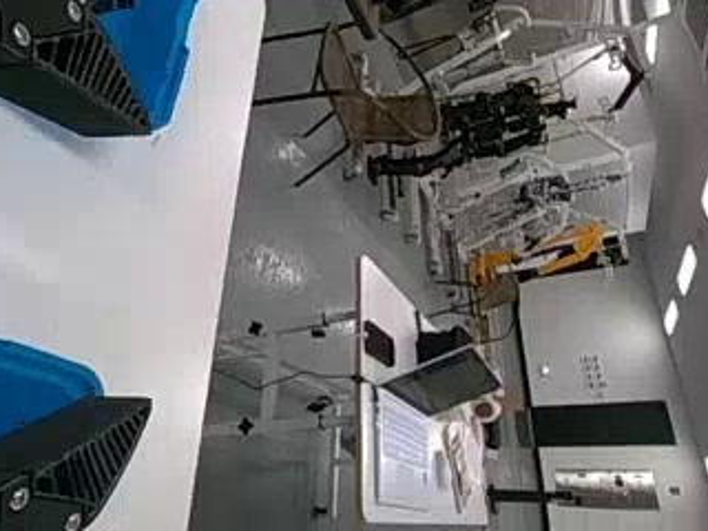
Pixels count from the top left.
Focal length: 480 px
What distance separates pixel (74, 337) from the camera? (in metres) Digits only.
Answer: 0.38
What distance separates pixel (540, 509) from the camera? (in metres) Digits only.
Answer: 6.89
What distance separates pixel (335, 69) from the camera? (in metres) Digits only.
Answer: 2.00
